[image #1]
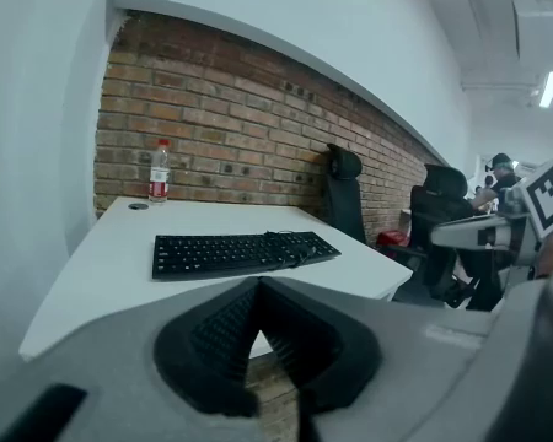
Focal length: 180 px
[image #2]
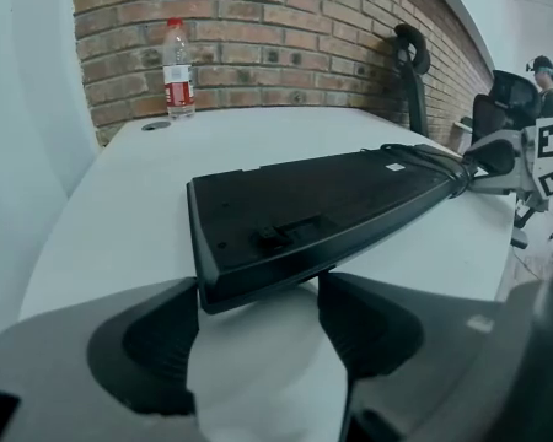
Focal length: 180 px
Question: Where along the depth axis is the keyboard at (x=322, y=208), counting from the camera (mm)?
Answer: 108 mm

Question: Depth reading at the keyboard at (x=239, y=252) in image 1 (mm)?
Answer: 384 mm

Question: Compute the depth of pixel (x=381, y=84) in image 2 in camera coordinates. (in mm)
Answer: 599 mm

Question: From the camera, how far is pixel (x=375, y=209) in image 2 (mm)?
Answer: 110 mm

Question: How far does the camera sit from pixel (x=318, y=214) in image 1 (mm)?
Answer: 1073 mm

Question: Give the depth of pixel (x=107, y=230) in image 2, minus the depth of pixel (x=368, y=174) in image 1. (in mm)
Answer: -1092 mm

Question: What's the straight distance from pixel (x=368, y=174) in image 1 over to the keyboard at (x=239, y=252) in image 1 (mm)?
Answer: 1163 mm

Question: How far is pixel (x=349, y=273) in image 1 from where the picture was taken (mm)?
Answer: 443 mm

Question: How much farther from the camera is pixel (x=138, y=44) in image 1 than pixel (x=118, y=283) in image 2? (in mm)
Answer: 248 mm

